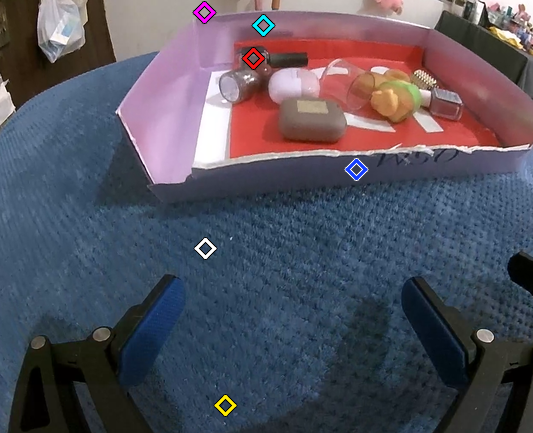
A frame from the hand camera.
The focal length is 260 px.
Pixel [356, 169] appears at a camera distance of 138 mm.
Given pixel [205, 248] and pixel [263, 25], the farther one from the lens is pixel [263, 25].
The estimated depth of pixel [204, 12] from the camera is 979 mm.
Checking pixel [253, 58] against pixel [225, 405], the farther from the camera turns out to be pixel [253, 58].
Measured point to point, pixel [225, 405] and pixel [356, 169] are 136 mm apart.
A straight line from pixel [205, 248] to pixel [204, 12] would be 1339 mm long.
